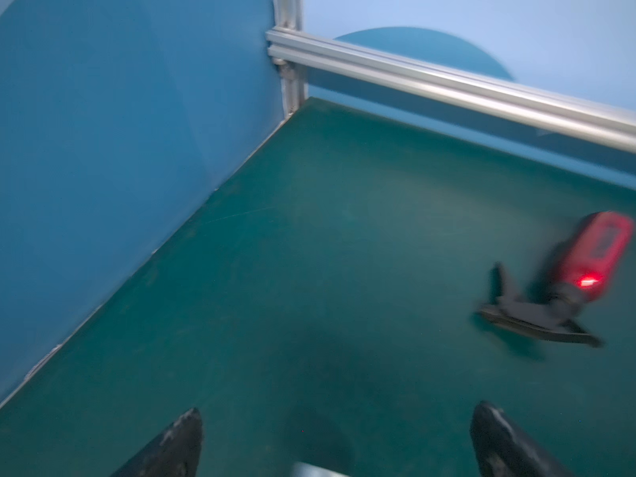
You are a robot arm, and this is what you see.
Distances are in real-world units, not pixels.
Question: How far are pixel x=443, y=361 and pixel x=145, y=118 from each other?
Answer: distance from pixel x=443, y=361 to pixel x=145, y=118 is roughly 38.0 centimetres

Question: Check: pixel x=145, y=118 nearer than 10 centimetres to camera?
Answer: No

Question: Pixel x=24, y=372 or pixel x=594, y=64, which one's closer?
Answer: The nearer to the camera, of pixel x=594, y=64 and pixel x=24, y=372, is pixel x=24, y=372.

